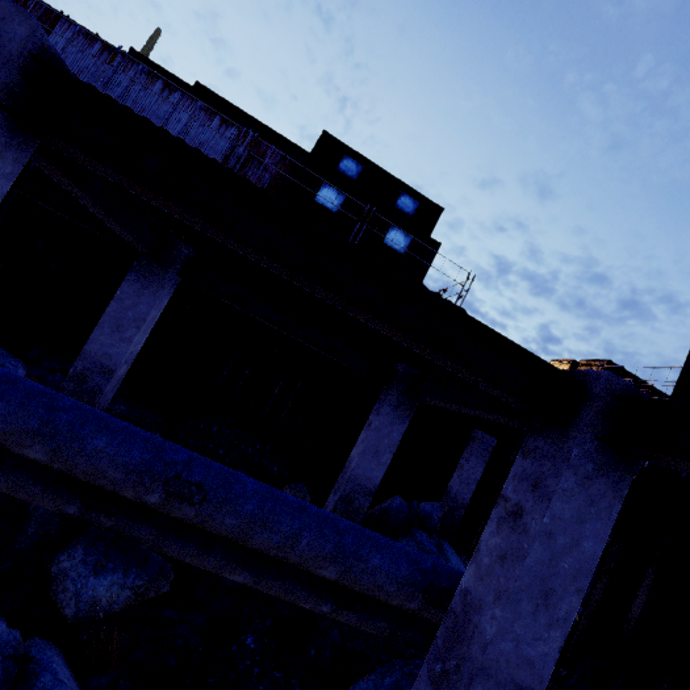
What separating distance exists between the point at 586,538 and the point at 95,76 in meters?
17.7

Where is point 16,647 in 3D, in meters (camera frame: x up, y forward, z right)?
(-2.60, 3.70, -2.81)

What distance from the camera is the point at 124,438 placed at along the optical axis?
14.7 feet

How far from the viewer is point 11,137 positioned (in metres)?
2.85

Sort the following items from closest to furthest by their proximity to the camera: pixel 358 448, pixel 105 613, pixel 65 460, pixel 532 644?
pixel 532 644, pixel 65 460, pixel 105 613, pixel 358 448

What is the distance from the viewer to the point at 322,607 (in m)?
5.30

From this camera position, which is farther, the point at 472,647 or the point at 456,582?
the point at 456,582

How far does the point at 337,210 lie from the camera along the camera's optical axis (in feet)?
50.2

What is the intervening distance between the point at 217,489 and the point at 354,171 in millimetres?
16234

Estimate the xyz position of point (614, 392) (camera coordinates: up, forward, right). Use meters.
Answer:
(-0.38, 3.18, 2.13)

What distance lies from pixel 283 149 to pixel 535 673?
15.6 metres

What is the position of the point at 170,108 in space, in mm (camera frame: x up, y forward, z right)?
(7708, 14411, -5658)

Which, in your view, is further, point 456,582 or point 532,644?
point 456,582

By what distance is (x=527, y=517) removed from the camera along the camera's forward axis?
3187mm

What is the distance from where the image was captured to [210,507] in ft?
14.8

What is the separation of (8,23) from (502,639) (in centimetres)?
500

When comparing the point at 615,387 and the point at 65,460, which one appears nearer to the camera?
the point at 615,387

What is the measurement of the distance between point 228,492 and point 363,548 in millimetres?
1698

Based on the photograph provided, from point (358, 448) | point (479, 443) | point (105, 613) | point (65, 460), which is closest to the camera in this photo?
point (65, 460)

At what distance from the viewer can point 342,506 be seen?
7775 mm

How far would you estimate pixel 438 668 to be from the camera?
3.26 meters

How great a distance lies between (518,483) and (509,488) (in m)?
0.11

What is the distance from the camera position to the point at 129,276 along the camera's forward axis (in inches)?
287
